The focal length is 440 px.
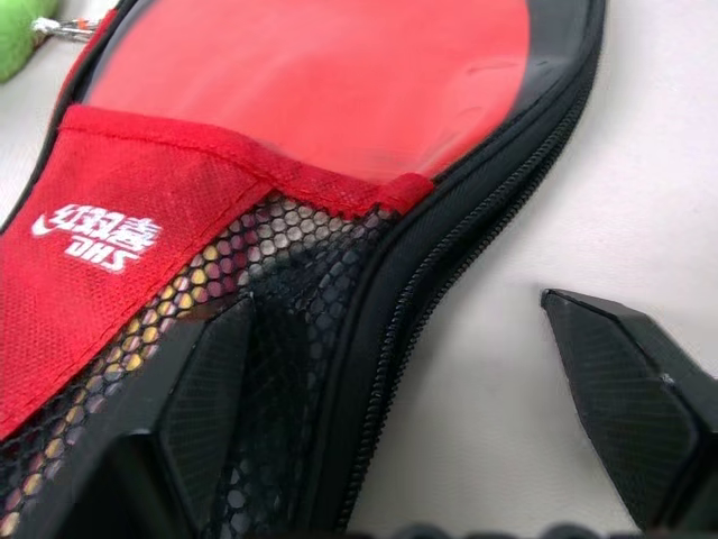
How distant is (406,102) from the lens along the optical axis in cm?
11.9

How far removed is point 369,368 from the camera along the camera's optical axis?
88 millimetres

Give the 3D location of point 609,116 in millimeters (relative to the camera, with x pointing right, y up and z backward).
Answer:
(66, 40, -113)

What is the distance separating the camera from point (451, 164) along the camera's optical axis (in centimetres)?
9.9

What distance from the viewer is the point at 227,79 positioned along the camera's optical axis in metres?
0.139

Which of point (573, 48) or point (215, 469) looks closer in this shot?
point (215, 469)

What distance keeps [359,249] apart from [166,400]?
1.84 inches

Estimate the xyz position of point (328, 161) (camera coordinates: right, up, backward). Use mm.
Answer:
(-7, 29, -118)

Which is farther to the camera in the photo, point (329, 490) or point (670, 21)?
point (670, 21)

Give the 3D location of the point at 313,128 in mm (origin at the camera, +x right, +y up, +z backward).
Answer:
(-11, 39, -122)

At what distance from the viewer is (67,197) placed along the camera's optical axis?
123 millimetres

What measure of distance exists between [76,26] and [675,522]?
26.9 cm

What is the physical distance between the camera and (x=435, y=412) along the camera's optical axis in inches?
3.89

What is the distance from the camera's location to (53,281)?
0.362ft

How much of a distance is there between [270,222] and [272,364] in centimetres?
3.6

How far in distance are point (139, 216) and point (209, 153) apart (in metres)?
0.024

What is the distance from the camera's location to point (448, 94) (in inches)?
4.53

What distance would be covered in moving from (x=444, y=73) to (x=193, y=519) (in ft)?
0.378

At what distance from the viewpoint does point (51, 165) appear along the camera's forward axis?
13.2 centimetres
